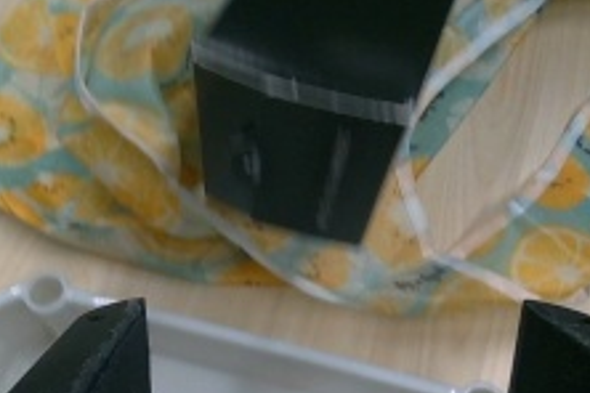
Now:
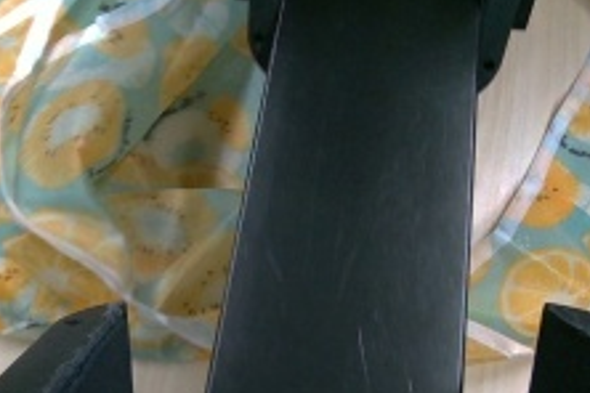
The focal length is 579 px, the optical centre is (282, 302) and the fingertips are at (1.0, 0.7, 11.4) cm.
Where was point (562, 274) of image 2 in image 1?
[569, 250]
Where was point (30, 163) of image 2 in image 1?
[104, 62]
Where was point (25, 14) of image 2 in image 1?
out of view
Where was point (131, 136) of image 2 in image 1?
[193, 59]
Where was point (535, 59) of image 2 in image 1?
[560, 72]
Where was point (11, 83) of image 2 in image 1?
out of view
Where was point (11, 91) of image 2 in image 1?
[95, 4]
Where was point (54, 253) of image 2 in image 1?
[112, 142]
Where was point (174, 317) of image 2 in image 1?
[218, 217]
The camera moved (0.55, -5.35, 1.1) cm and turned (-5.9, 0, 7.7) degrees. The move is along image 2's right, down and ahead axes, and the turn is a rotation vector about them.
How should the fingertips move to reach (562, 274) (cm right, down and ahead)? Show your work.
Same point in image 1: (569, 250)
Lens distortion: small
With the camera's turn undone = (569, 250) rotated by (5.9, 0, -7.7) degrees = (560, 150)
Shift in y = 150 − 274 = -124 px
Pixels from centre = 150 − 302 = -152 px
Depth = (focal length × move down − pixels from centre × move ahead) / shift = (579 × (-5.35) − (-152) × 1.1) / (-124) = (-3097.65 − (-167.2)) / (-124) = -2930.45 / (-124) = 23.6 cm
Right of the camera = (x − centre x) × depth / focal length = (562 − 282) × 23.6 / 579 = 11.4 cm
Down from the camera = (y − centre y) × depth / focal length = (274 − 302) × 23.6 / 579 = -1.1 cm
From the fingertips = (right, down, depth) − fingertips = (11.4, -1.1, 23.6) − (1.0, 0.7, 11.4) = (10.4, -1.8, 12.2) cm
Would closing now pinch that exact spot? no
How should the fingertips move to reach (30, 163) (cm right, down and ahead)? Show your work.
Same point in image 1: (104, 62)
Lens distortion: small
With the camera's turn undone = (104, 62) rotated by (5.9, 0, -7.7) degrees = (59, 17)
Shift in y = 17 − 163 = -146 px
Pixels from centre = 17 − 302 = -285 px
Depth = (focal length × move down − pixels from centre × move ahead) / shift = (579 × (-5.35) − (-285) × 1.1) / (-146) = (-3097.65 − (-313.5)) / (-146) = -2784.15 / (-146) = 19.1 cm
Right of the camera = (x − centre x) × depth / focal length = (30 − 282) × 19.1 / 579 = -8.3 cm
Down from the camera = (y − centre y) × depth / focal length = (163 − 302) × 19.1 / 579 = -4.6 cm
From the fingertips = (right, down, depth) − fingertips = (-8.3, -4.6, 19.1) − (1.0, 0.7, 11.4) = (-9.3, -5.3, 7.7) cm
Would closing now pinch that exact spot? no
